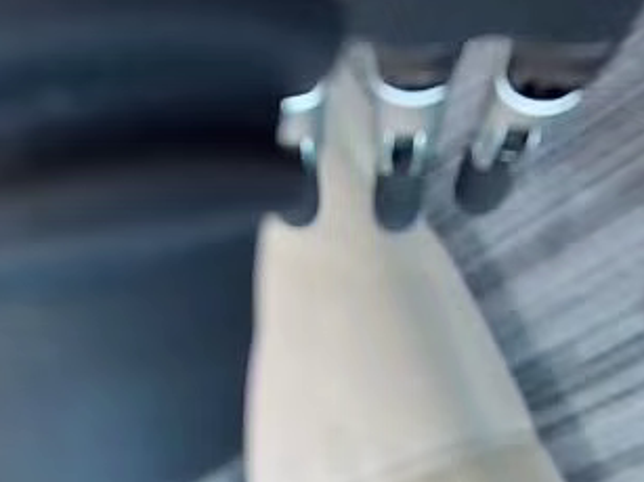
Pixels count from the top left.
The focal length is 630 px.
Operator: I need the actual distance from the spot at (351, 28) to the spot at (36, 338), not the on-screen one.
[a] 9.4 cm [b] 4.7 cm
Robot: [b] 4.7 cm
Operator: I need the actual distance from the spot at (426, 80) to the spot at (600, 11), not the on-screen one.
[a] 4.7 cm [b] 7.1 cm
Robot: [a] 4.7 cm
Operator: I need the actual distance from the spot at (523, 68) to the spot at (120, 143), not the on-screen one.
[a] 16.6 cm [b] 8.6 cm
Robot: [b] 8.6 cm
